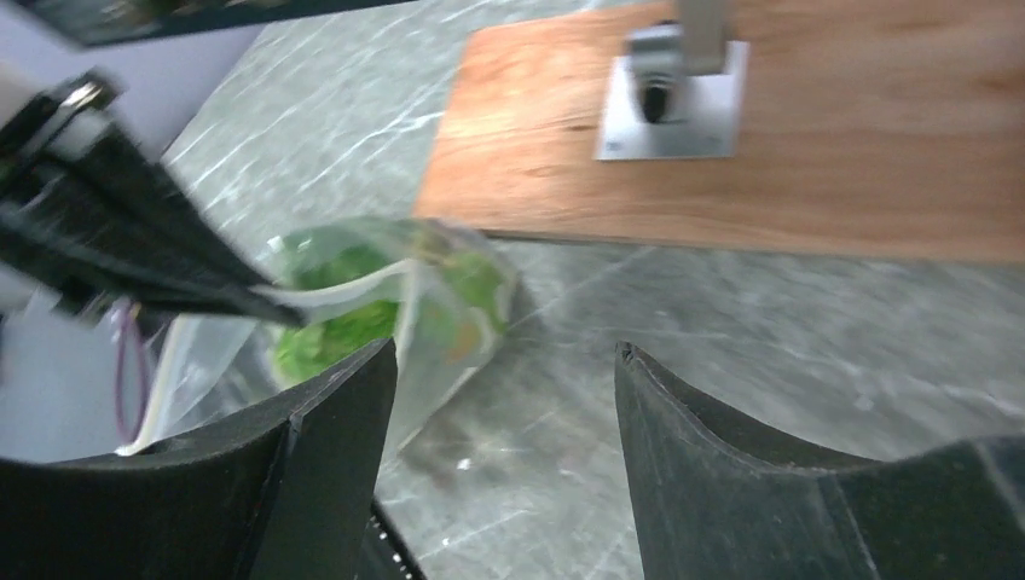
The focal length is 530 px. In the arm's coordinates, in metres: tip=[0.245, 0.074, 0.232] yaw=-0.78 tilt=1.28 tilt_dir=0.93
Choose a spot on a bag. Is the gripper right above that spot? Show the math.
Bag: pixel (404, 278)
Where the gripper would land: (659, 435)
Gap right in the picture ≈ -0.077 m
Gap up in the picture ≈ 0.056 m
Picture right, in the arm's axes = (cos(yaw), sin(yaw)) = (cos(-0.78), sin(-0.78)) = (0.711, -0.703)
Picture up, in the arm's axes = (-sin(yaw), cos(yaw)) = (0.703, 0.711)
Move = gap right × picture right + gap up × picture up = -0.077 × (0.711, -0.703) + 0.056 × (0.703, 0.711) = (-0.015, 0.094) m
New position = tip + move = (0.245, 0.074) + (-0.015, 0.094) = (0.230, 0.168) m
Length of the move = √((-0.015)² + 0.094²) = 0.095 m
Lined up (within 0.02 m)? 0.095 ≥ 0.02, so no
